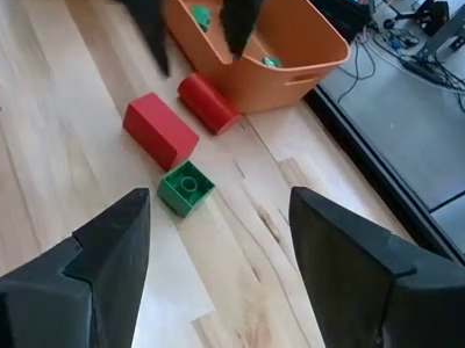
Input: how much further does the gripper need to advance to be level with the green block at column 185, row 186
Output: 17.6 cm
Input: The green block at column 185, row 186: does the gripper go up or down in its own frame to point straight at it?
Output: down
